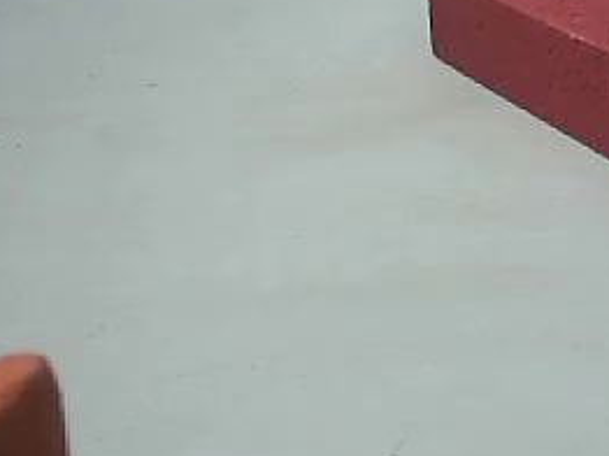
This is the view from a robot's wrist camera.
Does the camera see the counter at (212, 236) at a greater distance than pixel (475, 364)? Yes.
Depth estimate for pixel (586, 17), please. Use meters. ~0.468 meters.
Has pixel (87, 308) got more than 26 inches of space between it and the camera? No.
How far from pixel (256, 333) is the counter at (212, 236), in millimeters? ~67 millimeters.
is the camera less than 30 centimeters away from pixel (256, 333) No.
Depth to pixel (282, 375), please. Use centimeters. ~40.3 centimeters.
